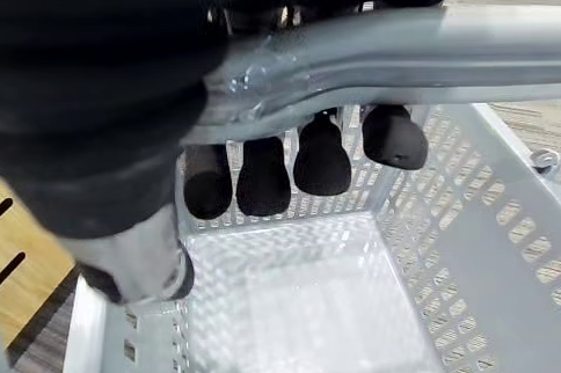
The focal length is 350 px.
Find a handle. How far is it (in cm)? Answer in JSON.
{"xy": [439, 53], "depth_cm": 8.0}
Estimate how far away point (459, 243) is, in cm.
28.2
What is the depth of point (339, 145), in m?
0.120
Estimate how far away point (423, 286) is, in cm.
33.8
